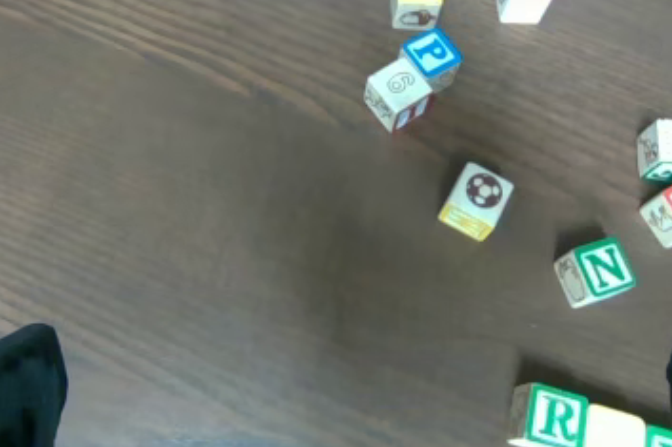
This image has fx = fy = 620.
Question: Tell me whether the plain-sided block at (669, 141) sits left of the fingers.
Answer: nope

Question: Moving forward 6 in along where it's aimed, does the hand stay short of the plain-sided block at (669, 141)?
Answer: yep

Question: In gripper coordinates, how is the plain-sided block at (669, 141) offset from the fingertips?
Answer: right by 7.5 in, then down by 3.8 in, then forward by 10.8 in

